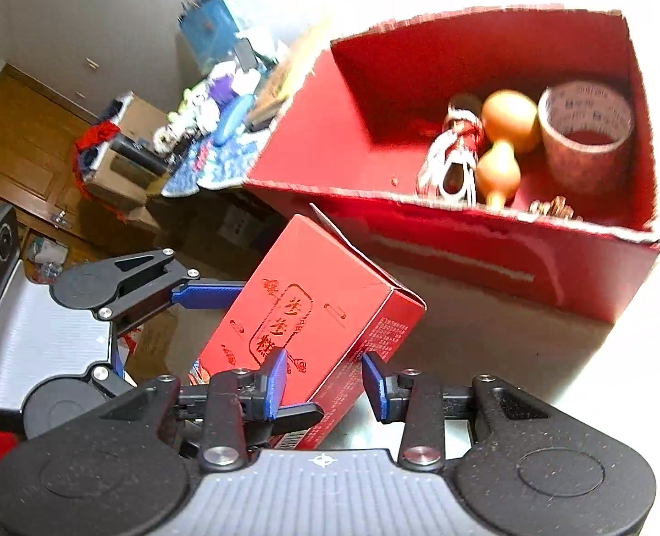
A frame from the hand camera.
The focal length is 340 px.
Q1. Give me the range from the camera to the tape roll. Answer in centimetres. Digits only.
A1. 21.8

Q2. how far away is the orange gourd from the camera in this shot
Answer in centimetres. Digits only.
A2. 22.6

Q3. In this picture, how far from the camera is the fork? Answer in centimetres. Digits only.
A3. not found

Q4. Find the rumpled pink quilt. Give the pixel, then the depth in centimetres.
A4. rumpled pink quilt not visible

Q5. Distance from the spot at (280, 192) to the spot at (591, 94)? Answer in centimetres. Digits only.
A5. 25.6

